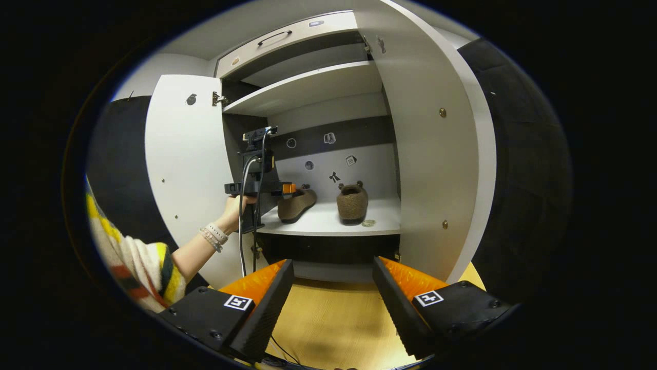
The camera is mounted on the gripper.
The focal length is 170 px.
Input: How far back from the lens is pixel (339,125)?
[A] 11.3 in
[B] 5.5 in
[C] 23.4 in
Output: [C]
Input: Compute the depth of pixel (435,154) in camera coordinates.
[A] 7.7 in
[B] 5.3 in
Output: [B]
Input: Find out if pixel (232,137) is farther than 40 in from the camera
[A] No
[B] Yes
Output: [A]
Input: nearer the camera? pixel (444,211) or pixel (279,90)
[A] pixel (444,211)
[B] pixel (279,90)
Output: [A]
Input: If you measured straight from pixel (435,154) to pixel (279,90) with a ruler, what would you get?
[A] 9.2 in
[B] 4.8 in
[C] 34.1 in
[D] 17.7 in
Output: [D]
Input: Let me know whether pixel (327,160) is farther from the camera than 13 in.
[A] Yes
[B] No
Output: [A]
